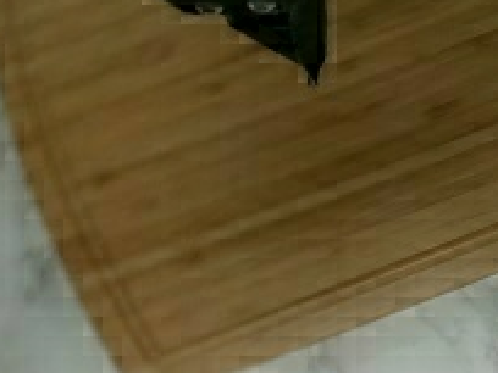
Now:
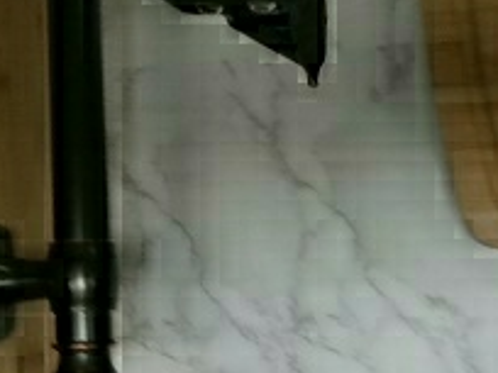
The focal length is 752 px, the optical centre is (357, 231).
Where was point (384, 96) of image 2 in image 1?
[38, 293]
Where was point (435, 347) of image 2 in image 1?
out of view
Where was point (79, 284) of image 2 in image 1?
out of view
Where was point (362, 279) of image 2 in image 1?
out of view
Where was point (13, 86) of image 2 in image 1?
out of view
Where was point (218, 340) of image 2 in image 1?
out of view
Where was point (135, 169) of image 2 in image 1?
out of view
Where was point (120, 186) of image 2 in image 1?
out of view
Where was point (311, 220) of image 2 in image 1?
out of view
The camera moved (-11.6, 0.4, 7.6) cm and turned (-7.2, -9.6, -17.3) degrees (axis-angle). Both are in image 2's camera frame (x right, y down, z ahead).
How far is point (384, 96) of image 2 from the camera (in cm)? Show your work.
Same point in image 1: (38, 293)
Lens distortion: small
Corrected for the turn = (38, 293) rotated by (7.2, 9.6, 17.3) degrees = (185, 124)
Disparity in x = 185 - 384 = -199 px
Pixels from centre = 185 - 357 = -172 px
Depth = (focal length * move right - pixels from centre * move ahead) / disparity = (752 * (-11.6) - (-172) * 7.6) / (-199) = (-8723.2 - (-1307.2)) / (-199) = -7416 / (-199) = 37.3 cm
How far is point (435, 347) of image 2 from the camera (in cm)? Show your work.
Same point in image 1: out of view, so can't triangulate
Depth by eye: about 36.7 cm
